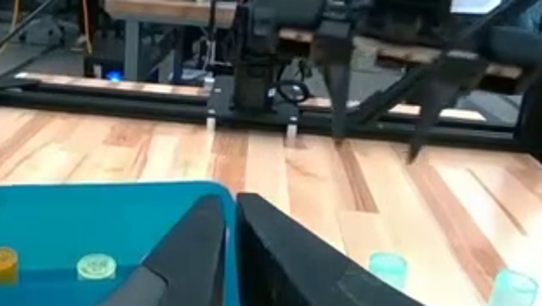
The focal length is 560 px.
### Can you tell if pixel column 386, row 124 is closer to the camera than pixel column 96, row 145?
no

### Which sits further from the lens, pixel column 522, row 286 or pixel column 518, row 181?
pixel column 518, row 181

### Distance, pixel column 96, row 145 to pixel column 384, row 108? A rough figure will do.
15 inches

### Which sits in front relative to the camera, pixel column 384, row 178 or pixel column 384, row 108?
pixel column 384, row 178

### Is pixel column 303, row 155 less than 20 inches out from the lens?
no

